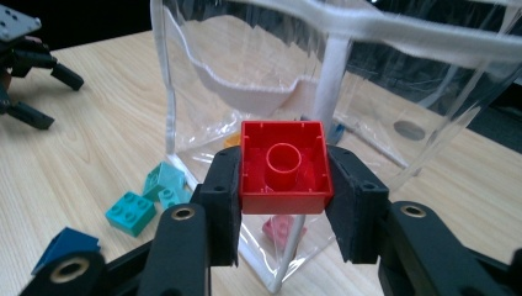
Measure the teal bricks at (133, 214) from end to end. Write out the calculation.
True size ≈ 3.6 cm
Endpoints: (118, 201), (146, 226)
Apparent size = √((146 - 118)² + (226 - 201)²) = 38 px
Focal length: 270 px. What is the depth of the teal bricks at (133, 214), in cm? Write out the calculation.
Depth = focal length × true size / apparent size = 270 × 3.6 / 38 = 25.6 cm
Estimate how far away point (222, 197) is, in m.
0.071
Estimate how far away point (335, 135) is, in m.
0.375
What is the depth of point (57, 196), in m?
0.278
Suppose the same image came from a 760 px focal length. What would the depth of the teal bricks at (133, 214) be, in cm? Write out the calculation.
Depth = focal length × true size / apparent size = 760 × 3.6 / 38 = 72.0 cm
